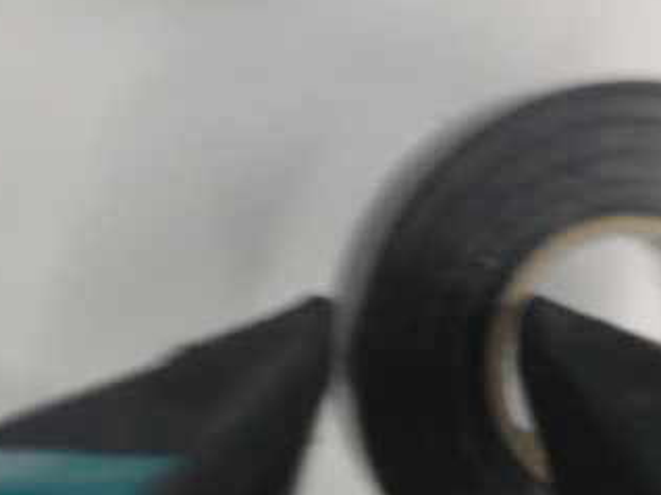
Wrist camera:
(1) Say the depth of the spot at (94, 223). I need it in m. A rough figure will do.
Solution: 0.22 meters
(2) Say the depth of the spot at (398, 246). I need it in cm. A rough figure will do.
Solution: 14 centimeters
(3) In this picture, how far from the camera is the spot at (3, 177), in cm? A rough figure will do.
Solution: 23 centimeters
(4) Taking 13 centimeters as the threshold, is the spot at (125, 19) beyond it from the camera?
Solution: yep
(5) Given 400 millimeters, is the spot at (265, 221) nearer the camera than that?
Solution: yep
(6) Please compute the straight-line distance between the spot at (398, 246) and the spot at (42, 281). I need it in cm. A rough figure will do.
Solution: 10 centimeters
